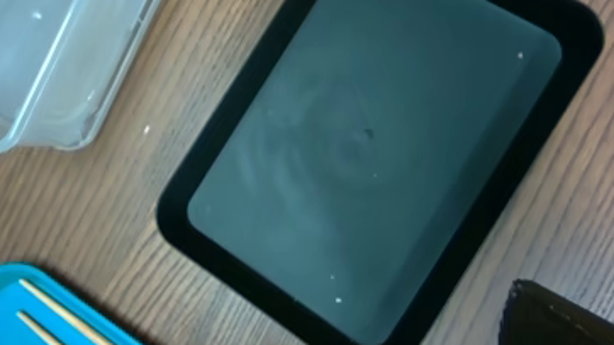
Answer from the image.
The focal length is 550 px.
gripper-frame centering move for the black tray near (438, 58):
14.0 centimetres right and 5.8 centimetres down
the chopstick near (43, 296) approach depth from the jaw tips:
24.6 centimetres
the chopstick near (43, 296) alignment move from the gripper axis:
14.8 centimetres left and 23.2 centimetres down
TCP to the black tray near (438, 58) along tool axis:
29.3 centimetres
